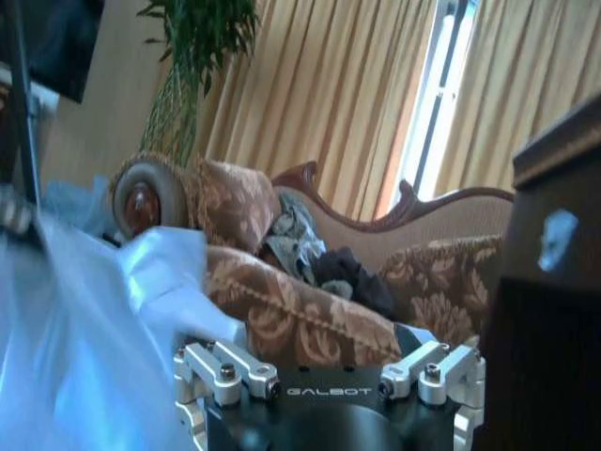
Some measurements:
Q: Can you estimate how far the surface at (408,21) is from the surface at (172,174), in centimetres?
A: About 210.2 cm
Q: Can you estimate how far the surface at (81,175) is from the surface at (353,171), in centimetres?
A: About 207.2 cm
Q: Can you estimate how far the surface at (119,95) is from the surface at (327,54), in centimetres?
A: About 169.4 cm
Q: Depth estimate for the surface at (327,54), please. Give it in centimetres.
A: About 253.4 cm
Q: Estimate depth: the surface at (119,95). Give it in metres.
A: About 2.426 m
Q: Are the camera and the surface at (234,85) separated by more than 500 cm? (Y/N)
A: N
